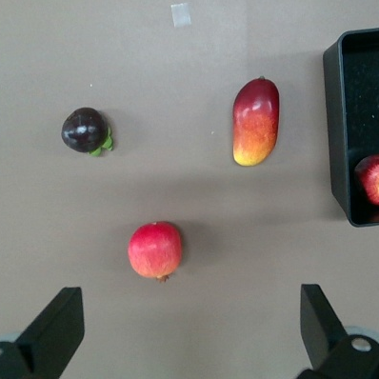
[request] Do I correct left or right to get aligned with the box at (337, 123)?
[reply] Right.
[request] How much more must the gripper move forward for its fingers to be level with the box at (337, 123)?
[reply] About 32.1cm.
